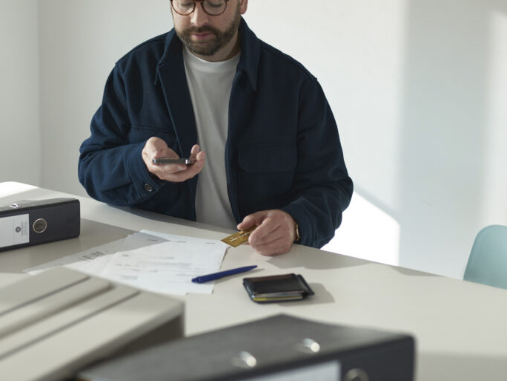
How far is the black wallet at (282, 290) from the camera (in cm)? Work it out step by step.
Edge pixels: (246, 291), (309, 285)
Actual size across the line of sight: about 14.1 cm
Size in the image = sqrt((309 - 246)^2 + (291 - 285)^2) = 63 px
Focal length: about 680 px
Distance = focal length * actual size / size in the image = 680 * 14.1 / 63 = 152.2 cm
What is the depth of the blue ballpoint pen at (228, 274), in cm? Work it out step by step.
Edge pixels: (192, 282), (257, 267)
Actual size across the line of sight: about 15.5 cm
Size in the image = sqrt((257 - 192)^2 + (282 - 267)^2) = 67 px
Distance = focal length * actual size / size in the image = 680 * 15.5 / 67 = 157.3 cm
